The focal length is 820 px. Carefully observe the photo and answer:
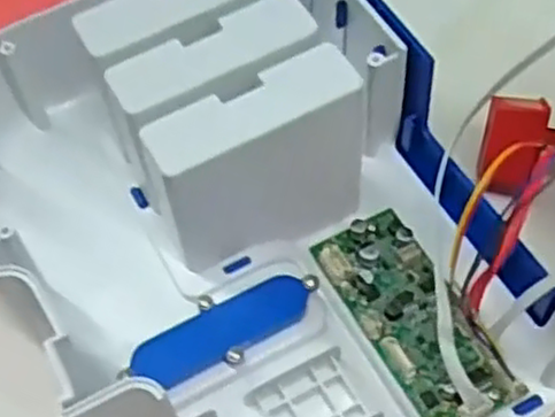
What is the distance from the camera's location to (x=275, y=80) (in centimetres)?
22.4

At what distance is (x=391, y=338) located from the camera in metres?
0.237

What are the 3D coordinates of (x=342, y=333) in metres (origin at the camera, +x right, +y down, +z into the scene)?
(0.019, 0.037, 0.238)

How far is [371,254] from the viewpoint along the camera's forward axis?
251mm

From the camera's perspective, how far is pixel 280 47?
0.229 metres

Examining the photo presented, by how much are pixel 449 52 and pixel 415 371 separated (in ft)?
0.454

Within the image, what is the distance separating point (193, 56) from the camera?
229 mm

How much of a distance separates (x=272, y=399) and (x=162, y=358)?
0.033 m

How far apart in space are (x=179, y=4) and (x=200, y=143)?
0.049 metres

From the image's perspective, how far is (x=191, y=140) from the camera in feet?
0.698

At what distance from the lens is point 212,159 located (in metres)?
0.211

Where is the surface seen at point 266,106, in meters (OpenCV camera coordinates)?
(-0.003, -0.026, 0.219)

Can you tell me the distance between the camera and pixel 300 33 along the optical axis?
23.2 cm

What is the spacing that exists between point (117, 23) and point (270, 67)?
46 mm

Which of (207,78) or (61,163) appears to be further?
(61,163)

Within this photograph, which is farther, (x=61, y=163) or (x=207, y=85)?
(x=61, y=163)

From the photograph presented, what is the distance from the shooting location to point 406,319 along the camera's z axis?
24.1 centimetres

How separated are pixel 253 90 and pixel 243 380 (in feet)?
0.259

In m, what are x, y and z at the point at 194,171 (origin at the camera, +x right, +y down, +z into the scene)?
(-0.021, -0.009, 0.212)

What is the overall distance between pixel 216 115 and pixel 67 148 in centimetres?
9.0
